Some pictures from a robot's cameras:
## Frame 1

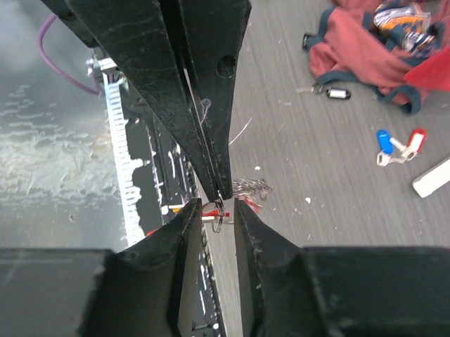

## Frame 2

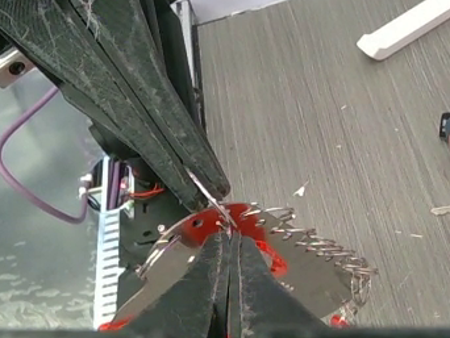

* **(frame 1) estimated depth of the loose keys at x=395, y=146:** 50.3 centimeters
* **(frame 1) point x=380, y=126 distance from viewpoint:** 51.0 centimeters
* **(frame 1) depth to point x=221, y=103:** 11.6 centimeters
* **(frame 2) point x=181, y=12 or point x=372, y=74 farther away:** Point x=181, y=12
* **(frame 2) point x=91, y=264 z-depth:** 57.6 centimeters
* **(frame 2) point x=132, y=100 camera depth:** 14.2 centimeters
